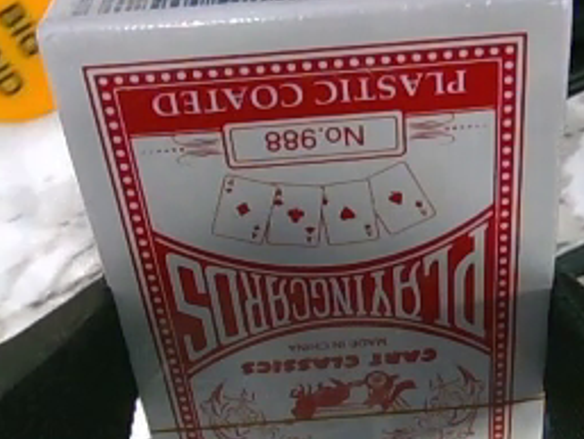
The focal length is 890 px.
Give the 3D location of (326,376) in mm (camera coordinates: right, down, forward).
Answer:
(6, 24, 140)

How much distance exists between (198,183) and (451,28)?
0.04 m

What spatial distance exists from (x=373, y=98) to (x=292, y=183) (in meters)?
0.02

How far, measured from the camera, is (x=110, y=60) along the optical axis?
0.11 metres

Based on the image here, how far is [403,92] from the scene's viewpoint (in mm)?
111

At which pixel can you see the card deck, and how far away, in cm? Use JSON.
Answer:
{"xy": [307, 233], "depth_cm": 12.4}

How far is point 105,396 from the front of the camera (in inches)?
4.96

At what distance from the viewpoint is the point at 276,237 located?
12.4 cm

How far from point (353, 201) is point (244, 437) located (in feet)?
0.16

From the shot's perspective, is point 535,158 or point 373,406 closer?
point 535,158

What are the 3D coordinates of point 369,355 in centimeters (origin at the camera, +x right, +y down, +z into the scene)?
(1.2, 2.1, 13.7)

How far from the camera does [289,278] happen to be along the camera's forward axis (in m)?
0.13

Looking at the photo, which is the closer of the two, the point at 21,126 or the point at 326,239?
the point at 326,239

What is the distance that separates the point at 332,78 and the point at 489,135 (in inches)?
0.88

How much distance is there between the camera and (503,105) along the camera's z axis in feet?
0.37

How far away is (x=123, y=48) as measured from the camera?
109 mm

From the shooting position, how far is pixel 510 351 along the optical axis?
0.14 m

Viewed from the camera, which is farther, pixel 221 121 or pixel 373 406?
pixel 373 406
